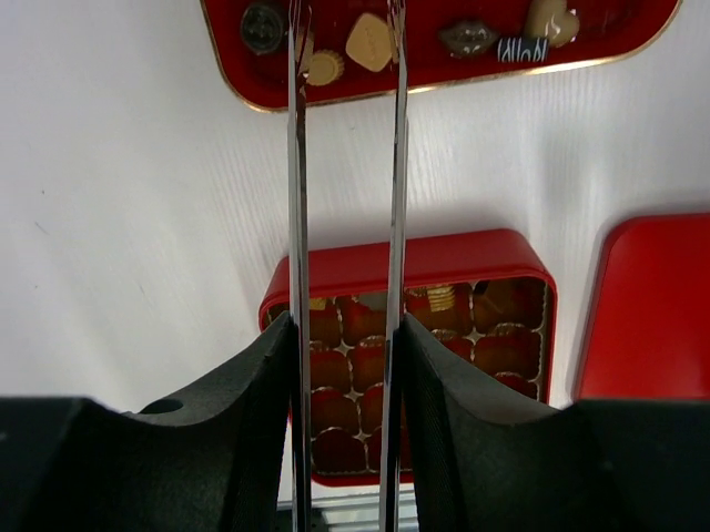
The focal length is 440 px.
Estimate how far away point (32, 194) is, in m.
0.300
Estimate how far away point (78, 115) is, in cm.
27.2
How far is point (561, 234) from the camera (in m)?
0.296
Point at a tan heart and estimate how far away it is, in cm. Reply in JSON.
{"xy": [550, 21], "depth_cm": 22.4}
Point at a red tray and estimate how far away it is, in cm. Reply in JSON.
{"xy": [617, 28], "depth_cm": 23.2}
